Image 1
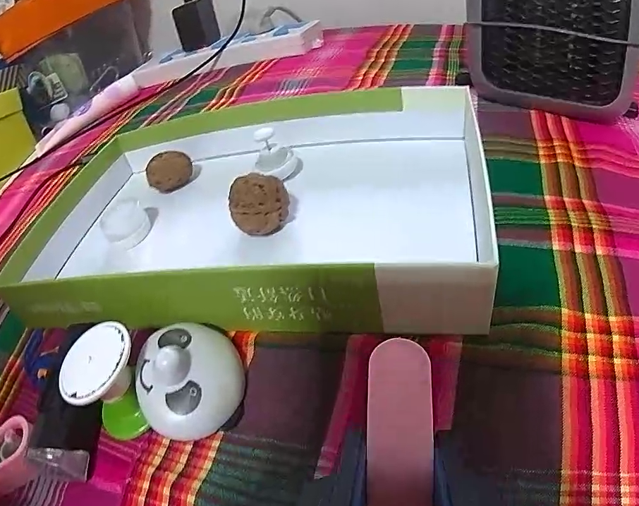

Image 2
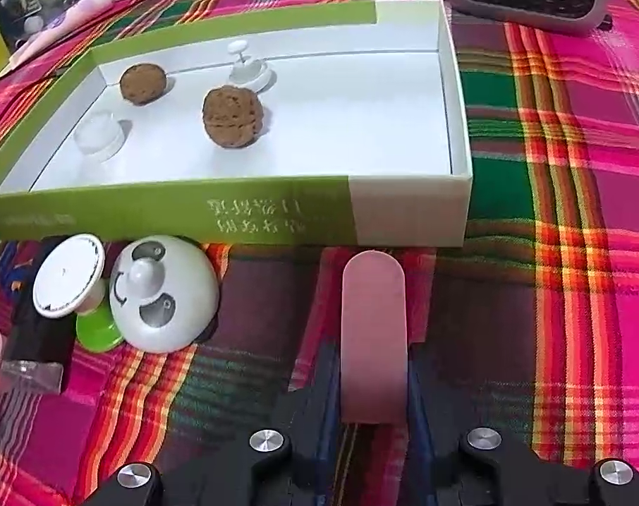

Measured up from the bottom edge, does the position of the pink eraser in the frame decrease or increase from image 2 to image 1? Decrease
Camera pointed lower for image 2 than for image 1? Yes
